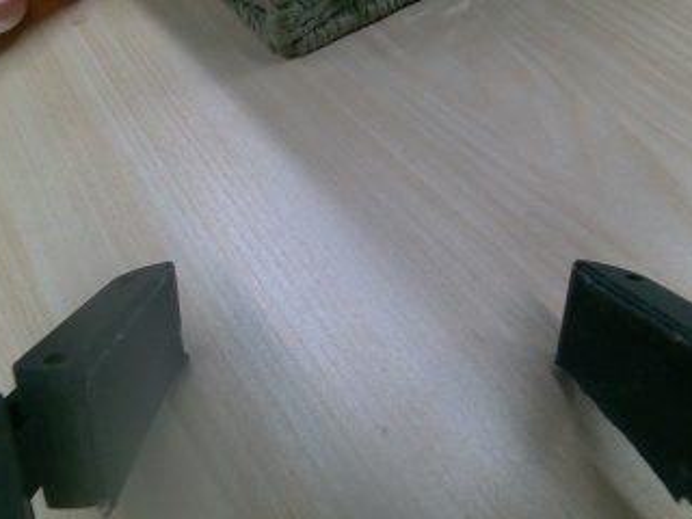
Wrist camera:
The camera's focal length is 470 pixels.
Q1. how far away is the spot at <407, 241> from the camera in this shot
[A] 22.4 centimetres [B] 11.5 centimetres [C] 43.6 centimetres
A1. [B]

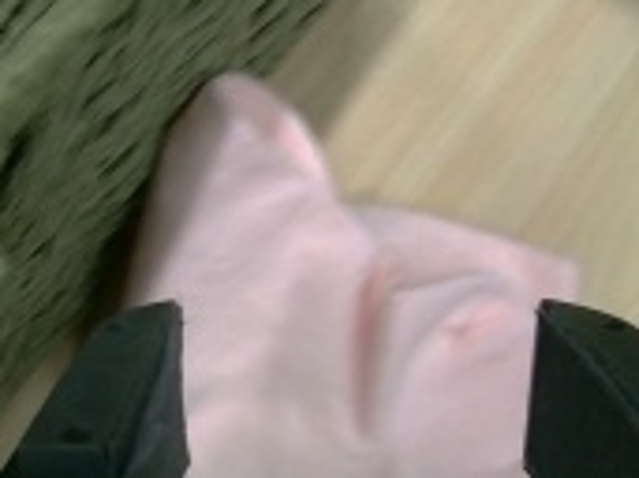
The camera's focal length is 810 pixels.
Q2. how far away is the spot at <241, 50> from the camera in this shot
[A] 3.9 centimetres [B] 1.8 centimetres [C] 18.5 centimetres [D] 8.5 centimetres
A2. [C]

